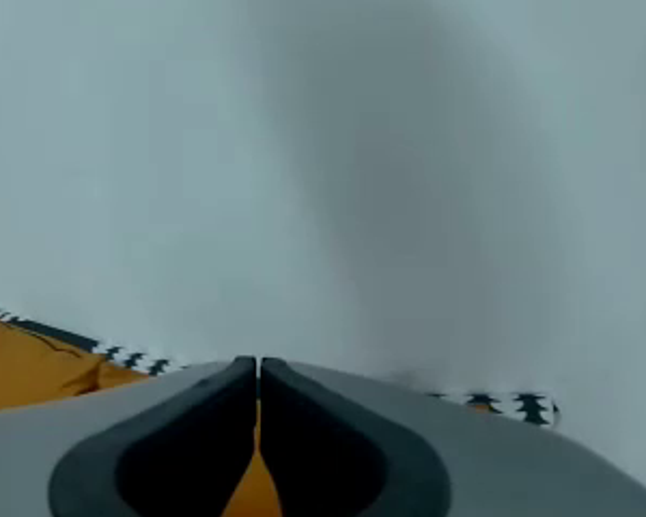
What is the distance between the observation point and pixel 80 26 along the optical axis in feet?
1.189

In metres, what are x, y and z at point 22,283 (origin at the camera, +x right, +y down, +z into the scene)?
(-0.773, 0.099, 0.639)

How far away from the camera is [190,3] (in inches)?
12.81

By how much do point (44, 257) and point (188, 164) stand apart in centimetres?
48.9

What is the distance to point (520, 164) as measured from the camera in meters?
0.332

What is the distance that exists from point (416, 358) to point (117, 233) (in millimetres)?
513

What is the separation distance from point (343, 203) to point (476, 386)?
31.2 centimetres

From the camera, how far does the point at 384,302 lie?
42.6 cm

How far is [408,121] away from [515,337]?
0.299 metres

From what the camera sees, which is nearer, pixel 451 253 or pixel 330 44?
pixel 330 44

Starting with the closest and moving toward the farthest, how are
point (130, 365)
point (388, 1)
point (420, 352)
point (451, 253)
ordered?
point (388, 1), point (451, 253), point (420, 352), point (130, 365)

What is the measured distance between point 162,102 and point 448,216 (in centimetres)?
40.9

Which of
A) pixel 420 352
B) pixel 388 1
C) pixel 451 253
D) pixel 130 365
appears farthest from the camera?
pixel 130 365

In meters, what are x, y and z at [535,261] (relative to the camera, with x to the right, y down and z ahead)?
(0.250, 0.010, 0.366)

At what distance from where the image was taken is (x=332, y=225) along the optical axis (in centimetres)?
40.3

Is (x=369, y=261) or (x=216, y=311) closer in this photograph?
(x=369, y=261)

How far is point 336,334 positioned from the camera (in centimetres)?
46.0

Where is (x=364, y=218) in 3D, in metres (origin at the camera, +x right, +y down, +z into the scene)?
(0.051, -0.047, 0.392)

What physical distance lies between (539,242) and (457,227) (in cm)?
9.9

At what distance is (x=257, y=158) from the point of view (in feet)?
1.285

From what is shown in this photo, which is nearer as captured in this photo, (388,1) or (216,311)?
(388,1)

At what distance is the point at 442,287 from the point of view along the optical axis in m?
0.402

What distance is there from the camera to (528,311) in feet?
1.276
